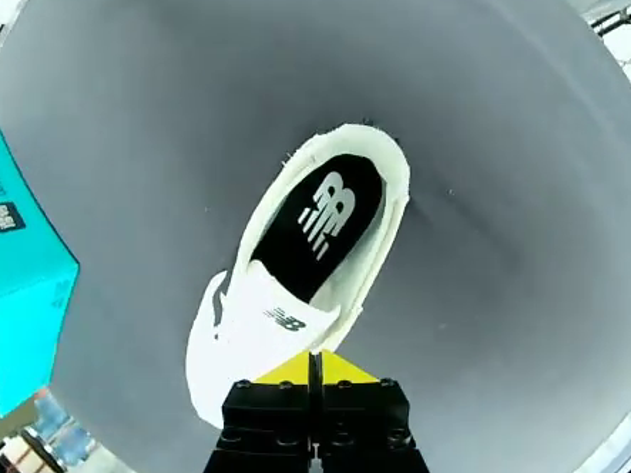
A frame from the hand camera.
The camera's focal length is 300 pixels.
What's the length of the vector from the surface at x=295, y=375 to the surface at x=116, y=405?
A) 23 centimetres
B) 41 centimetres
B
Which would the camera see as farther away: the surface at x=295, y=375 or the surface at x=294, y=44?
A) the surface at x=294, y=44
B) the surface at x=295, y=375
A
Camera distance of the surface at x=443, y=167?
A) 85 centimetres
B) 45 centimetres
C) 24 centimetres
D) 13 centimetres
C
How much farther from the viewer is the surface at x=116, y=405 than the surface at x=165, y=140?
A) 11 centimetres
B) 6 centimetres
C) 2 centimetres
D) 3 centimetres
B
